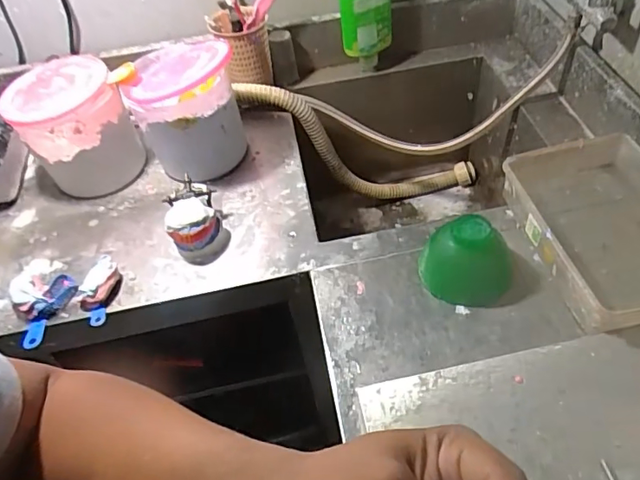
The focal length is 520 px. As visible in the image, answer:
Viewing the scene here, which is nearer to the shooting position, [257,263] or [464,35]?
[257,263]

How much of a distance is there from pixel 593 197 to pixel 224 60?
54.4cm

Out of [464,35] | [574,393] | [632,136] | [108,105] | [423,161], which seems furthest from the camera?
[423,161]

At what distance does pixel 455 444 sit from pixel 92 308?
595mm

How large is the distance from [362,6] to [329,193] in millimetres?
429

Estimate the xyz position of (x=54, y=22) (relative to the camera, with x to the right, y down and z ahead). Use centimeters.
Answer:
(-44.7, -36.8, 90.3)

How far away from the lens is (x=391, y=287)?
0.676m

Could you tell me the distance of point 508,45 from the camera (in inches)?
39.30

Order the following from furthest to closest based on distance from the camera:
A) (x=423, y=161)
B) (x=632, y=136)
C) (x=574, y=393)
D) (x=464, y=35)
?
1. (x=423, y=161)
2. (x=464, y=35)
3. (x=632, y=136)
4. (x=574, y=393)

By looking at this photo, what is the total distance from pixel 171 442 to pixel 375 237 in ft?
1.538

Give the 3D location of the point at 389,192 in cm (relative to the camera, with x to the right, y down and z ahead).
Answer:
(15.6, -10.6, 114.9)

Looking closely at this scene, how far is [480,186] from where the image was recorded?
3.786ft

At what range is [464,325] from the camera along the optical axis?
2.061 ft

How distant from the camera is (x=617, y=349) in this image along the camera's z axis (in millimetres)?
555

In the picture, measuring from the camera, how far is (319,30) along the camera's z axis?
3.168 feet

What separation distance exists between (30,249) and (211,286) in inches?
11.45

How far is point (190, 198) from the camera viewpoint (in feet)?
2.451

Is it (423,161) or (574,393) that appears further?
(423,161)

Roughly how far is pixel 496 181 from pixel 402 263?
0.549 metres

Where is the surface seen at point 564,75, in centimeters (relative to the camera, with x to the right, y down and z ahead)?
(41.8, -28.1, 85.7)

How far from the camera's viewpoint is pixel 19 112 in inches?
29.50

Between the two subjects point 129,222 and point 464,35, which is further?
point 464,35

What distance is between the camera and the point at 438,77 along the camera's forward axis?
1058mm
